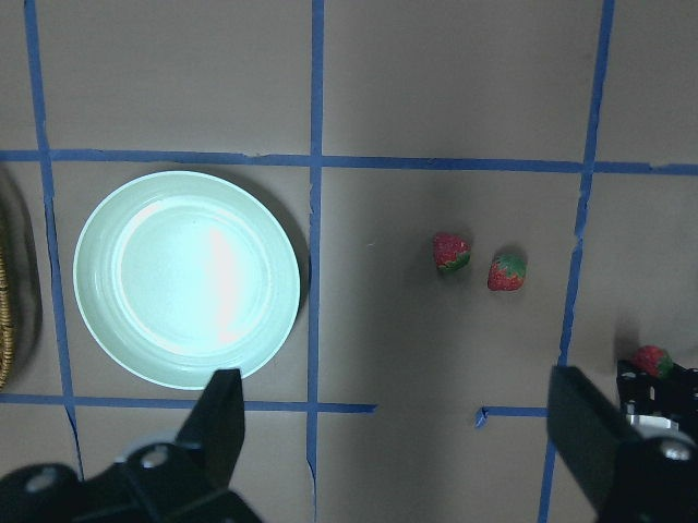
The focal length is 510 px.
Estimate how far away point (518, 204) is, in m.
0.452
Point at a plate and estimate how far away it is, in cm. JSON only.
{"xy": [188, 282], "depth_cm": 46.6}
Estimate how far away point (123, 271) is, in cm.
46.3
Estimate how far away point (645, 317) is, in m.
0.476
